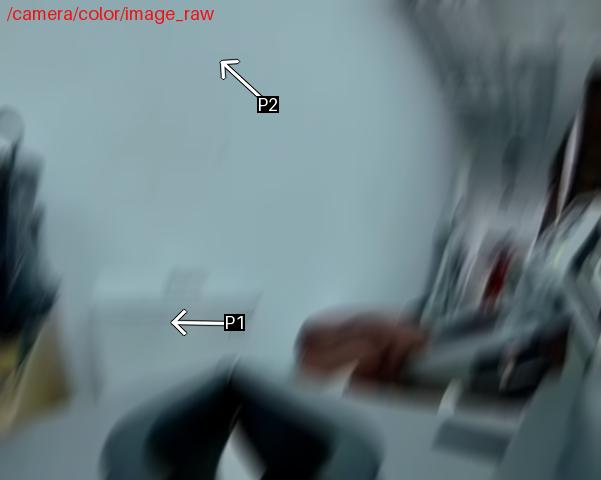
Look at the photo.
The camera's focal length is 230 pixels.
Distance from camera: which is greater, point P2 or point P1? point P2
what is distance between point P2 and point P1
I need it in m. about 0.69 metres
